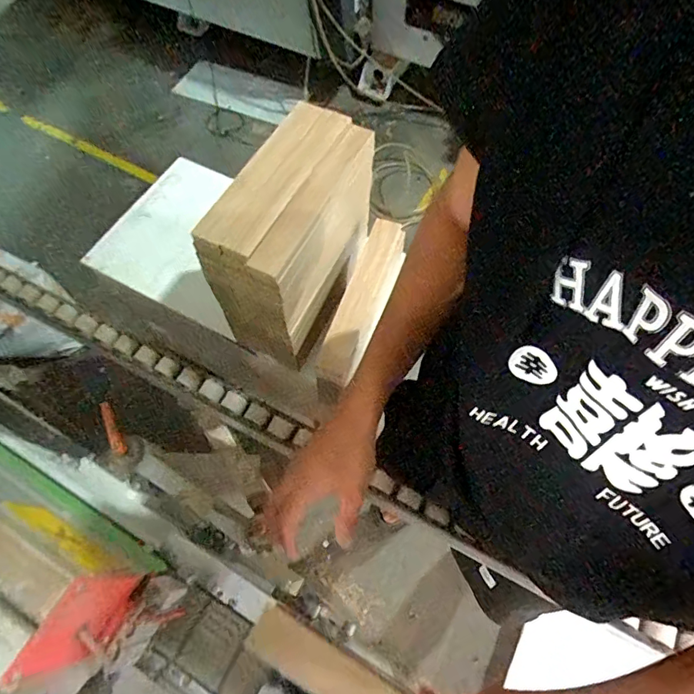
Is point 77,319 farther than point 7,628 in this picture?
Yes

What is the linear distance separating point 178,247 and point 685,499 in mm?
1199

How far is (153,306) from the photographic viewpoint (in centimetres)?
94.7

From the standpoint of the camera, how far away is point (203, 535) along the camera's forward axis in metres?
0.806

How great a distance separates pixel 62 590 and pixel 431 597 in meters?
1.239

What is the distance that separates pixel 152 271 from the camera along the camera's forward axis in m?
1.215

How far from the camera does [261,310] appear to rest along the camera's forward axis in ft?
2.355

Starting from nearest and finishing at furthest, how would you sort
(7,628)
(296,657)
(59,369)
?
(7,628)
(296,657)
(59,369)

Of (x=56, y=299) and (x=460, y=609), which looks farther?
(x=460, y=609)

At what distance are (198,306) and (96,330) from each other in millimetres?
267

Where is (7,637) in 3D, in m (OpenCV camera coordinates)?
(-0.256, 0.220, 0.345)

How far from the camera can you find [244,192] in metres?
0.633

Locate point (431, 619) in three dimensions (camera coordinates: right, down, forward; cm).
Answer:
(24.8, 79.6, 133.5)

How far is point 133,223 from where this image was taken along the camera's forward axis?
106.9cm

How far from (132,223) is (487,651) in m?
1.470

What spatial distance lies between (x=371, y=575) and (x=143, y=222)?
116.8 cm

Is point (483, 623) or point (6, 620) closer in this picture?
point (6, 620)

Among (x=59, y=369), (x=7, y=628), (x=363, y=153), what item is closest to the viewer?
(x=7, y=628)

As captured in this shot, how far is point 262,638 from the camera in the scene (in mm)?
537

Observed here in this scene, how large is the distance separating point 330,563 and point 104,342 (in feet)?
3.210

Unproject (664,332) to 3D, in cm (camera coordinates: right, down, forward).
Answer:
(16.5, -0.7, 23.7)

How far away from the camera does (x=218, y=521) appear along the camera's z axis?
82.2cm

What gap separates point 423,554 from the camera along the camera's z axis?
1405 millimetres
